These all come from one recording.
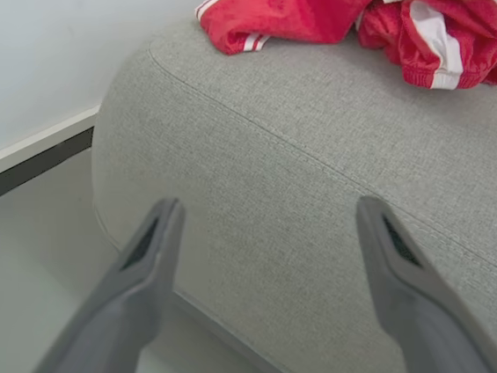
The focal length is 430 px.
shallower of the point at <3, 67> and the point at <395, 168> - The point at <395, 168>.
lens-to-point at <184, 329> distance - 55 centimetres.
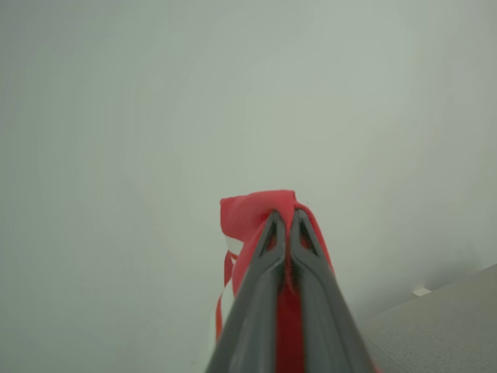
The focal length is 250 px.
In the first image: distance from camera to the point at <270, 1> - 39 centimetres.
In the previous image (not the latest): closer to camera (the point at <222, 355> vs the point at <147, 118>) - The point at <147, 118>.
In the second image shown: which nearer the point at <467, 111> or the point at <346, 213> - The point at <346, 213>.
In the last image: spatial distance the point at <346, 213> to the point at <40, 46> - 80 centimetres.
